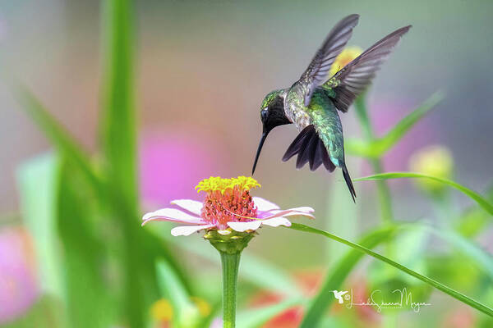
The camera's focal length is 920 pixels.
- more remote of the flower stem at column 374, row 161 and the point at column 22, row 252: the point at column 22, row 252
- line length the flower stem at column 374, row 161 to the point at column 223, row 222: 154 mm
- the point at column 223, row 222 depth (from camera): 321 mm
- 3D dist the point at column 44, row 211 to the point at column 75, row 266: 55 mm
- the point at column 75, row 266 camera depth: 524 mm
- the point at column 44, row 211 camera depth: 481 mm
